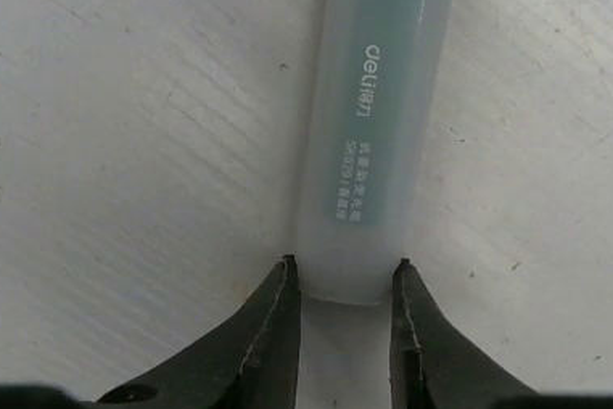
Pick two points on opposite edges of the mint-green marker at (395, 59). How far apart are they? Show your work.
True size ≈ 2.4 cm
Endpoints: (322, 45), (436, 67)
Size in pixels = sqrt((436 - 322)^2 + (67 - 45)^2) = 116 px
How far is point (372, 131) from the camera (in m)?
0.13
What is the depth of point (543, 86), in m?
0.14
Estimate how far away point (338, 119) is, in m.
0.13
